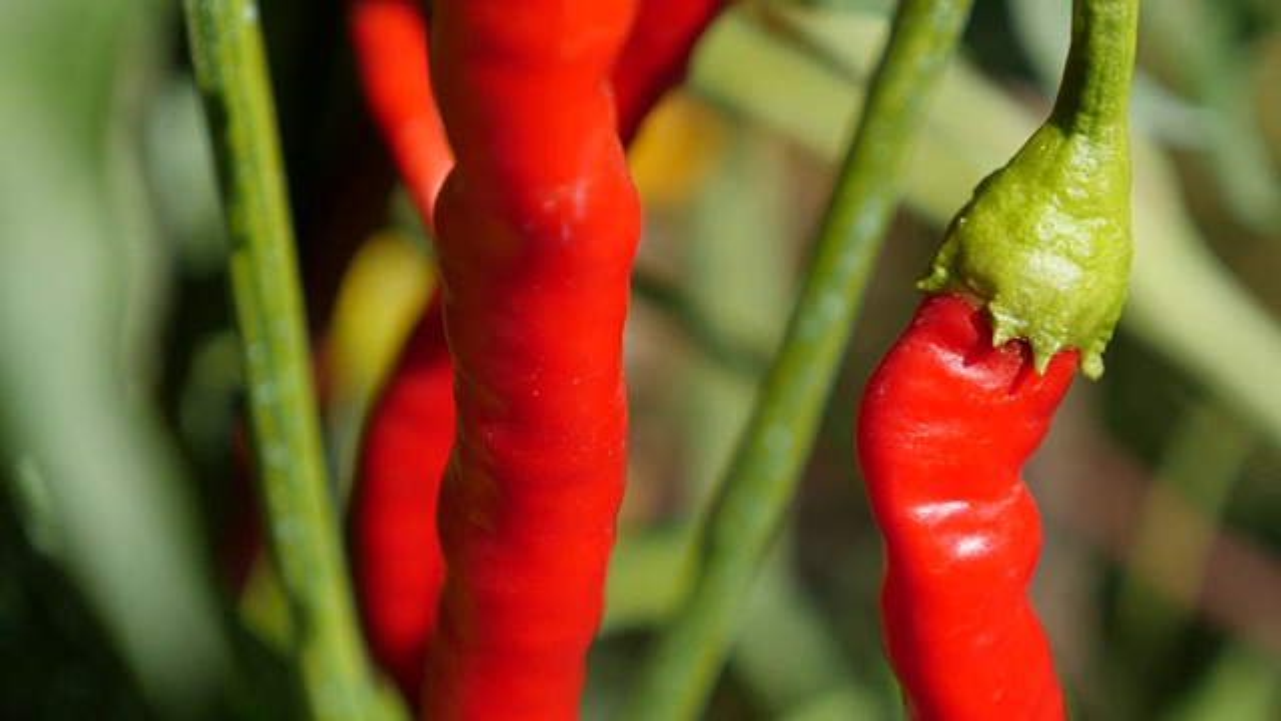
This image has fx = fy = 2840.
### What's the camera depth reading for the red chili pepper at (403, 503)?
A: 9.9 inches
B: 14.5 inches
A

